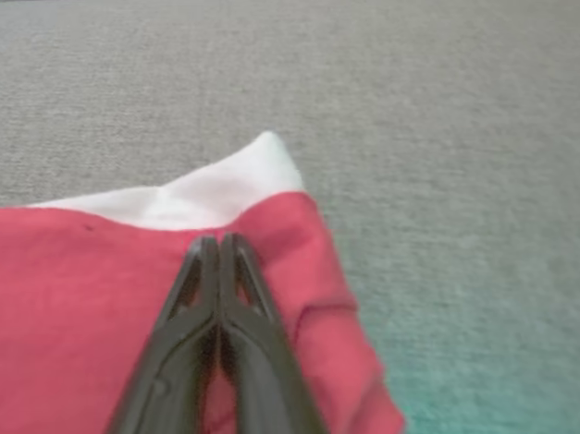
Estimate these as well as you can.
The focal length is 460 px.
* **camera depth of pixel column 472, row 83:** 16.9cm
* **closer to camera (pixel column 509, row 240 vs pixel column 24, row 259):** pixel column 24, row 259
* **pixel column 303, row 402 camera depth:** 6.5cm
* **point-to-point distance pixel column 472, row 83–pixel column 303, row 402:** 14.0cm
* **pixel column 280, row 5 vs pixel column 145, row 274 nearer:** pixel column 145, row 274
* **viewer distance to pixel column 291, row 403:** 6.4cm
